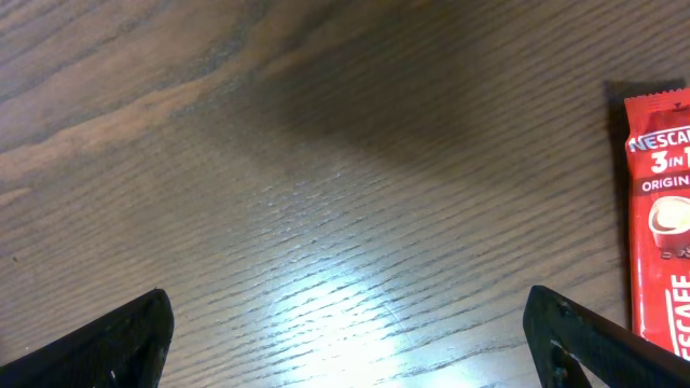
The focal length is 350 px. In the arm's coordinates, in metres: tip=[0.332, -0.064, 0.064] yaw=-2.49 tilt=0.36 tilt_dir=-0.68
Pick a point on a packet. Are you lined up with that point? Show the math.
Packet: pixel (658, 144)
Going straight down, the gripper lands at: (356, 252)
Offset right in the picture ≈ 0.122 m
Offset up in the picture ≈ 0.051 m
Picture right, in the arm's axes = (cos(yaw), sin(yaw)) = (cos(-2.49), sin(-2.49)) = (-0.795, -0.606)
Picture up, in the arm's axes = (-sin(yaw), cos(yaw)) = (0.606, -0.795)
Move = offset right × picture right + offset up × picture up = 0.122 × (-0.795, -0.606) + 0.051 × (0.606, -0.795) = (-0.066, -0.114) m
New position = tip + move = (0.332, -0.064) + (-0.066, -0.114) = (0.266, -0.178) m
Length of the move = √((-0.066)² + (-0.114)²) = 0.132 m
Lined up (within 0.02 m)? 0.132 ≥ 0.02, so no
